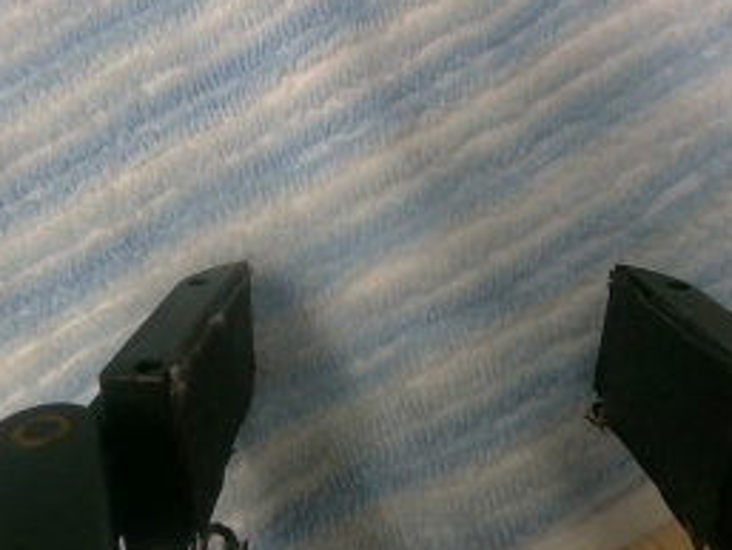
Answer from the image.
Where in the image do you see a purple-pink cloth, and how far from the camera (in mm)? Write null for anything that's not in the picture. null
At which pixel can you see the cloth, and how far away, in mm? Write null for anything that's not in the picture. (434,155), 113 mm
